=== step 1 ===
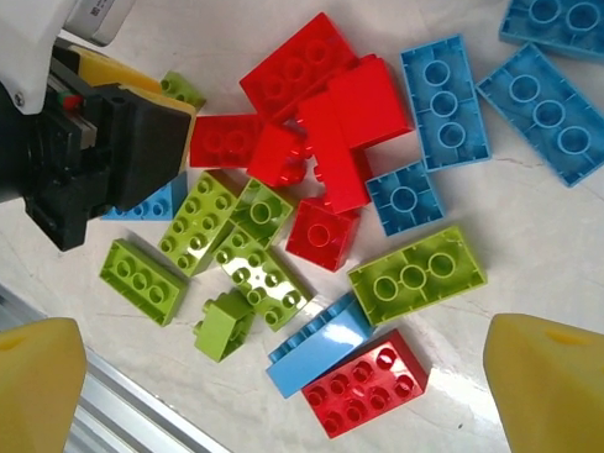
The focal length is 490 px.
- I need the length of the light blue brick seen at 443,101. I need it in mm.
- Approximately 63 mm
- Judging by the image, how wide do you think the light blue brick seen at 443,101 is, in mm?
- Approximately 30 mm
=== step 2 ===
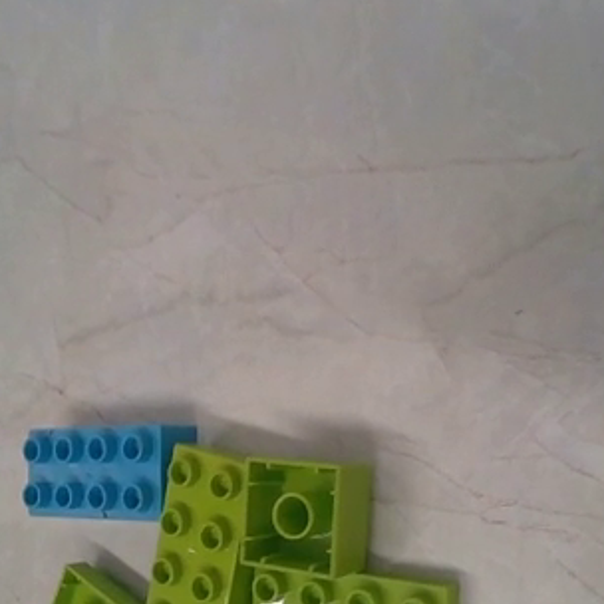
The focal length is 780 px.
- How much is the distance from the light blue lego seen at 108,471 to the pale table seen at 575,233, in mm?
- Approximately 164 mm
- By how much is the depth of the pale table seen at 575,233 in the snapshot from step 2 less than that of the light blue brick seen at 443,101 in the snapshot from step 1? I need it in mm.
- 37 mm
